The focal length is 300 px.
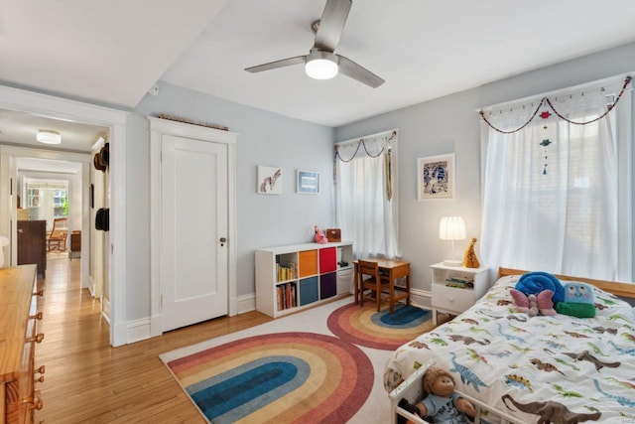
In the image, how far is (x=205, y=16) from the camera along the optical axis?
1.61 meters

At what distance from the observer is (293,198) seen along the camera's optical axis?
4.33 meters

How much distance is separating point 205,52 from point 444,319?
3658 mm

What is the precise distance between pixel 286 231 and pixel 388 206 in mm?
1484

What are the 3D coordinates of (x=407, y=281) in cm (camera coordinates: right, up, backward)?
(117, -90, -386)

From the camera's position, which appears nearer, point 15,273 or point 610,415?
point 610,415

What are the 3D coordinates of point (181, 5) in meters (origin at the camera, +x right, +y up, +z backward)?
(-0.69, 1.05, -1.50)

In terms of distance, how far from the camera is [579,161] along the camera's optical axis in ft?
8.69

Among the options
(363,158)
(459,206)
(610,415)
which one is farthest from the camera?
(363,158)

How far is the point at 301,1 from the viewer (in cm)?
191

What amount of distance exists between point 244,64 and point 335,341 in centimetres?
277

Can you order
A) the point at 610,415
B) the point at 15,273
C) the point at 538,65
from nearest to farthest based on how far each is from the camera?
the point at 610,415 < the point at 15,273 < the point at 538,65

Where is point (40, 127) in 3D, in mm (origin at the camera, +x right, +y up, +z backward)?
(-3466, 1054, -3705)

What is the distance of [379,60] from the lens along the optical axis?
2.69 meters

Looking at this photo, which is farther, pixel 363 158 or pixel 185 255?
pixel 363 158

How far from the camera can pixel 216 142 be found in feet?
11.5

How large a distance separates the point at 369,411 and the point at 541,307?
1.51 meters

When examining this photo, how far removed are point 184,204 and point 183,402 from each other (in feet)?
6.37

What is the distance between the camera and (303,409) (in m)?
1.92

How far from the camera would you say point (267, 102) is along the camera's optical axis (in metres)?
3.71

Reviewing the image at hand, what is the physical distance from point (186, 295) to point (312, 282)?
152 centimetres

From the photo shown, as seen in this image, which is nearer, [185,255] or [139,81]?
[139,81]

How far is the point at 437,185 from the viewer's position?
12.0 ft
